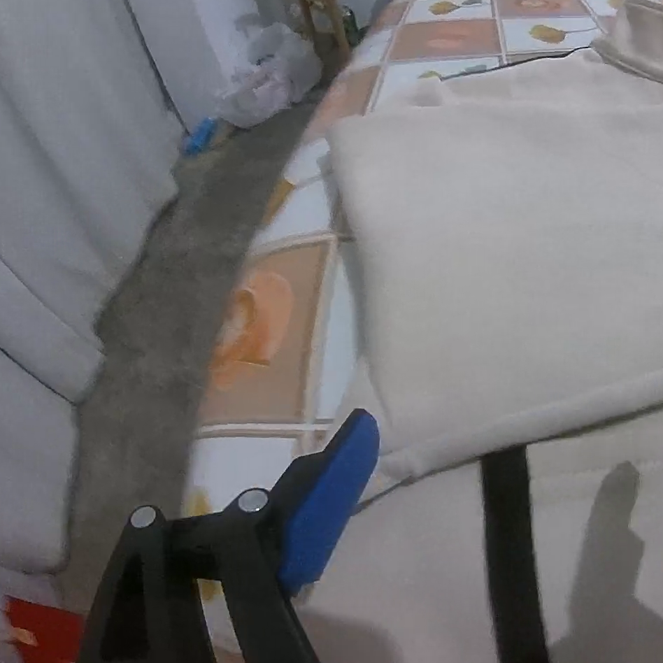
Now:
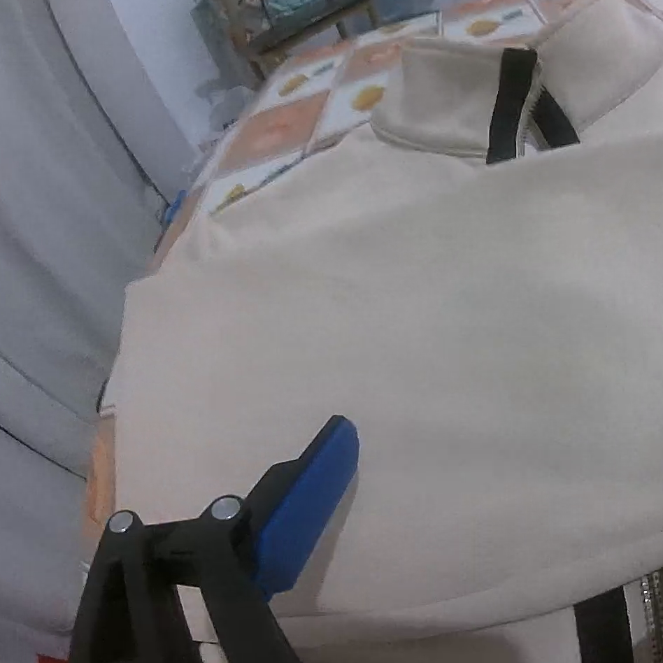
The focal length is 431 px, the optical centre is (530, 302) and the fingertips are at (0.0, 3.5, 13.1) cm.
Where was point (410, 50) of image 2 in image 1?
[641, 7]
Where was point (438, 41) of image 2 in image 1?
out of view
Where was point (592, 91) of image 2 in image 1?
out of view
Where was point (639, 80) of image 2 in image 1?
out of view
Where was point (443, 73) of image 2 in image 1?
out of view
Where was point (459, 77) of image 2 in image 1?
out of view
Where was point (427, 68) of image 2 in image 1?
[662, 24]
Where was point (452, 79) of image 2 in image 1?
out of view
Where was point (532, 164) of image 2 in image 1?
out of view
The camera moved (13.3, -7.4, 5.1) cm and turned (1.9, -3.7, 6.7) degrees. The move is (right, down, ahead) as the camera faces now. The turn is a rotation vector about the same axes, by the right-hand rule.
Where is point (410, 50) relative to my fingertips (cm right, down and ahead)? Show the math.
Match in image 1: (641, 7)
Lens distortion: too large to triangulate
Depth ~ 20.1 cm
Right of the camera ~ -6.6 cm
Down from the camera ~ -13.8 cm
From the fingertips = (right, down, depth) - fingertips = (-6.6, -13.8, 20.1) - (0.0, 3.5, 13.1) = (-6.6, -17.3, 7.0) cm
Between the fingers? no
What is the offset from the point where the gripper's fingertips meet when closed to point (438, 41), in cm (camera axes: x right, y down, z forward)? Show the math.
Match in image 1: out of view, so can't triangulate
Depth ~ 19.1 cm
Right of the camera ~ -4.8 cm
Down from the camera ~ -13.6 cm
From the fingertips = (right, down, depth) - fingertips = (-4.8, -13.6, 19.1) - (0.0, 3.5, 13.1) = (-4.8, -17.1, 6.0) cm
Between the fingers? no
